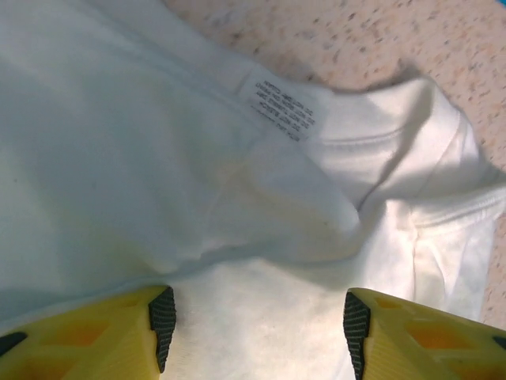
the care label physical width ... 1.6 centimeters
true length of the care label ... 3.0 centimeters
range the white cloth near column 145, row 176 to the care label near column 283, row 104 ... 5.4 centimeters
